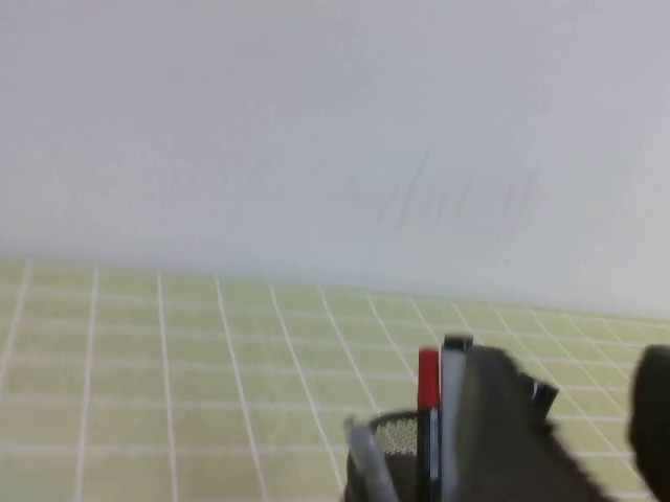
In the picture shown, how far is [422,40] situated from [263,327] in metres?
0.261

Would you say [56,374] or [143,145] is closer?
[56,374]

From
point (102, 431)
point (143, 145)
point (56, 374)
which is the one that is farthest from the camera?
point (143, 145)

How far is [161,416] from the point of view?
38.4cm

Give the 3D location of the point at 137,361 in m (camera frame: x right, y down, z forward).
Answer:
(-0.127, 0.068, 0.424)

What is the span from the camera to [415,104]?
20.94 inches

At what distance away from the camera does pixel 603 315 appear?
70.6 centimetres

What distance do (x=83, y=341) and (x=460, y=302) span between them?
0.362 m

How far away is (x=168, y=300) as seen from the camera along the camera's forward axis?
49.8cm

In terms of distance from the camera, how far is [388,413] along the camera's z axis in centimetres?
8.6

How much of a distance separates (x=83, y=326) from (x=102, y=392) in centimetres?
7.1

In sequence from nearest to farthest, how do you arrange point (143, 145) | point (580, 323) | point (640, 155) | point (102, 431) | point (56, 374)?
point (102, 431) → point (56, 374) → point (143, 145) → point (640, 155) → point (580, 323)

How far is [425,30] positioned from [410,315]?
24.6 cm

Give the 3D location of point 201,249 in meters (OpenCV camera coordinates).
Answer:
(-0.109, -0.009, 0.544)

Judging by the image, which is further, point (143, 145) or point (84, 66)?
point (143, 145)

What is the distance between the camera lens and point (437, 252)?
614 mm

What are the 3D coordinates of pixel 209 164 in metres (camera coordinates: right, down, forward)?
(-0.095, -0.076, 0.510)

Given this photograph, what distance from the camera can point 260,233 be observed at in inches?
21.74

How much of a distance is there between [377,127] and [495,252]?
0.192m

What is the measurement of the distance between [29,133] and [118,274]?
12.5 cm

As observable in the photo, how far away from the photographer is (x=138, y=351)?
433 mm

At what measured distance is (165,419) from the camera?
38.2 centimetres

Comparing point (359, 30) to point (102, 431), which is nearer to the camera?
point (102, 431)
